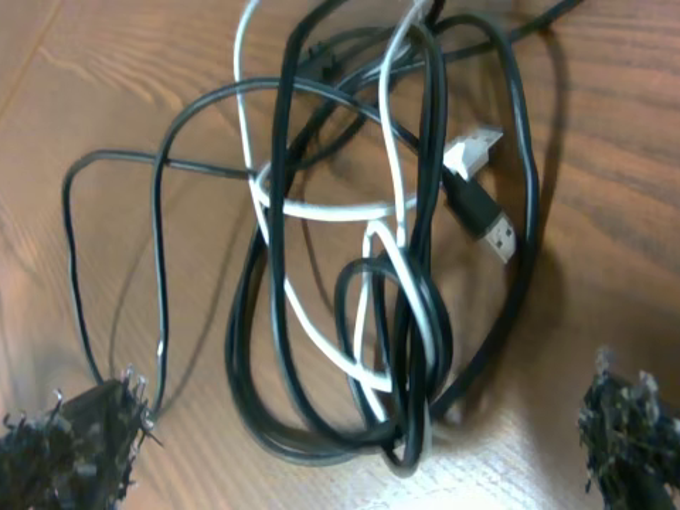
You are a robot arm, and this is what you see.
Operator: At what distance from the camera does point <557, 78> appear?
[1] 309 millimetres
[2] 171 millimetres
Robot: 2
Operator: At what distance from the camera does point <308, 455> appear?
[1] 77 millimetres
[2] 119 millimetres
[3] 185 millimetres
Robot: 3
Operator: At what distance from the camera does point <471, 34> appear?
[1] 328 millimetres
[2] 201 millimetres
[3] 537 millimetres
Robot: 2
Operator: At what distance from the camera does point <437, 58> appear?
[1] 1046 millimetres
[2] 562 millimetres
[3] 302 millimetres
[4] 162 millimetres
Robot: 4
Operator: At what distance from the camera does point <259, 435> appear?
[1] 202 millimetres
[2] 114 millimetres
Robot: 1
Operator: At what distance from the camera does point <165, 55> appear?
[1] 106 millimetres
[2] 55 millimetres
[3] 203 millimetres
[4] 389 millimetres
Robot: 4
